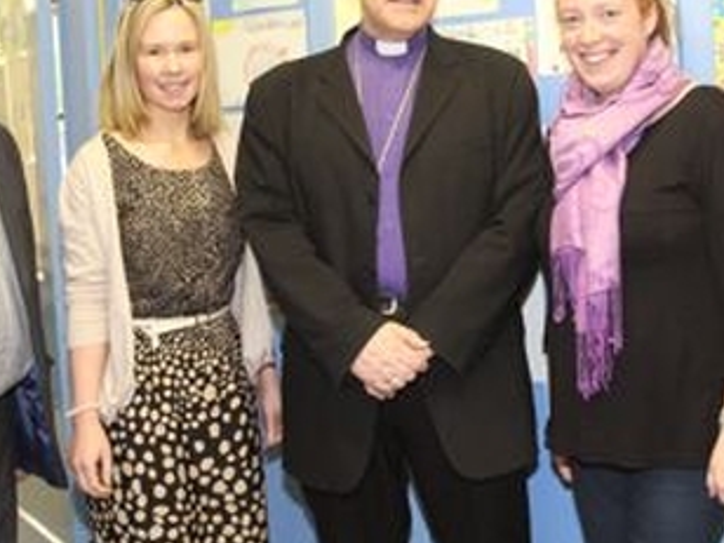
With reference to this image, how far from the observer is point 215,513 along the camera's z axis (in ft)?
7.12

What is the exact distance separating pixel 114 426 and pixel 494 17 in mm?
1085

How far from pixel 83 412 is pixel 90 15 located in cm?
128

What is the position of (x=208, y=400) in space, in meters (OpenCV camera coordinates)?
(-0.28, 0.23, 2.14)

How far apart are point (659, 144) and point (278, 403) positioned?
0.98 m

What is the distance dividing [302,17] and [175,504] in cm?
113

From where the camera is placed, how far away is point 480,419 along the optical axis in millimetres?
1926

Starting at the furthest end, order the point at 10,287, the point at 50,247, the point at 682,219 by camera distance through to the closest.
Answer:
1. the point at 50,247
2. the point at 10,287
3. the point at 682,219

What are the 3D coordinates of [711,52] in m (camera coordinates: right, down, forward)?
(0.63, -0.39, 2.02)

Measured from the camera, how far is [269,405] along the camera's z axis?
230 centimetres

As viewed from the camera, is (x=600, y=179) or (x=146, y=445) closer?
(x=600, y=179)

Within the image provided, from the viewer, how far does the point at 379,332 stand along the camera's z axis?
6.13 ft

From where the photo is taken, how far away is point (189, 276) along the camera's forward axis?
6.93 feet

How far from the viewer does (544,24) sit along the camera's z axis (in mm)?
2235

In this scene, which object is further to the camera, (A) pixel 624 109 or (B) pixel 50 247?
(B) pixel 50 247

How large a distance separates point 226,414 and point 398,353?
452 mm

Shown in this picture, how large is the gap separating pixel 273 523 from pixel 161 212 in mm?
1023

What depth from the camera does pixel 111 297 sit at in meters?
2.10

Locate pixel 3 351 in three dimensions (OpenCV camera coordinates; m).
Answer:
(-0.60, 0.13, 1.98)

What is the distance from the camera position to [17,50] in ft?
10.5

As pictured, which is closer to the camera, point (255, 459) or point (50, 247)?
point (255, 459)

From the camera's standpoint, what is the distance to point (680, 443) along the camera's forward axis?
66.6 inches

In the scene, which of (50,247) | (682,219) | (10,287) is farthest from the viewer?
(50,247)
